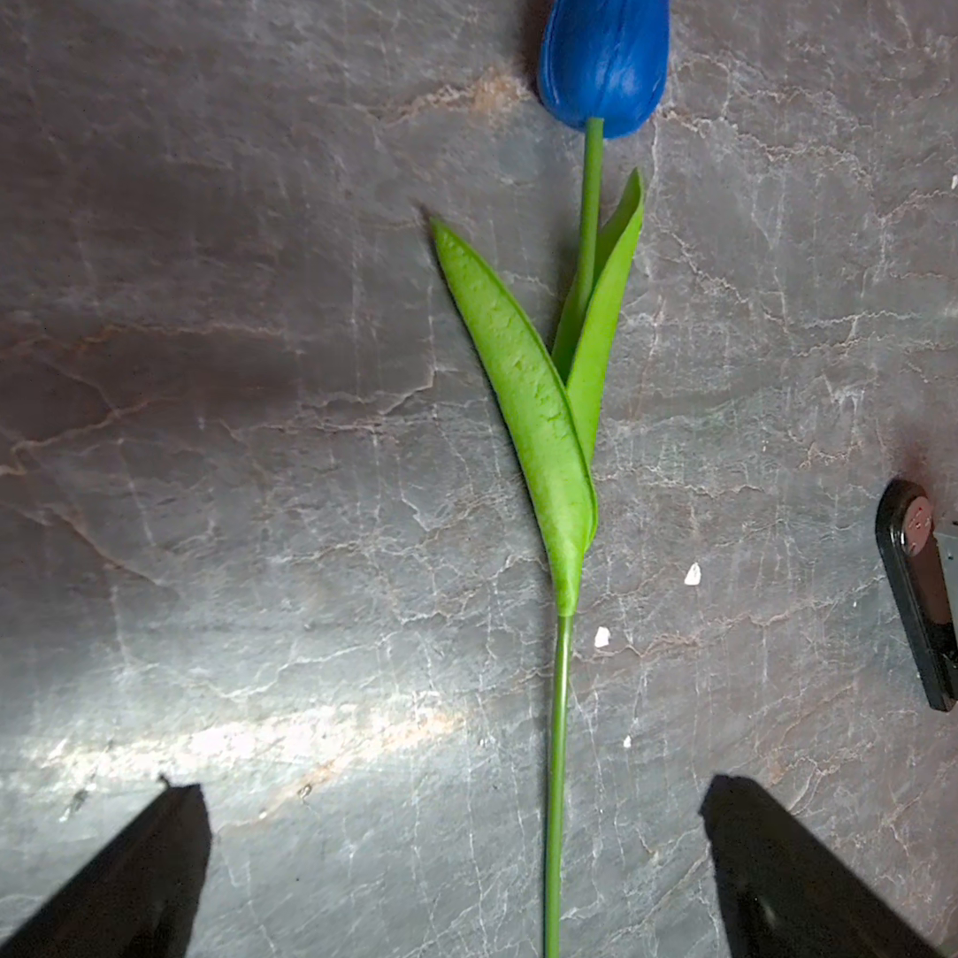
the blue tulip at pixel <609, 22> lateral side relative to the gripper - right
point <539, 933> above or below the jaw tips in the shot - below
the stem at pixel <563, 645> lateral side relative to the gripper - right
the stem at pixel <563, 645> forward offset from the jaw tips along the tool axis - 8.6 centimetres
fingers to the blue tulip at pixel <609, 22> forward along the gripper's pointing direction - 11.5 centimetres
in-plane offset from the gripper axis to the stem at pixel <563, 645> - right 3.4 centimetres, down 4.5 centimetres
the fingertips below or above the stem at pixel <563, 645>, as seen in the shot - below
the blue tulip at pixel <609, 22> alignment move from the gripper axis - right 3.7 centimetres, up 11.5 centimetres
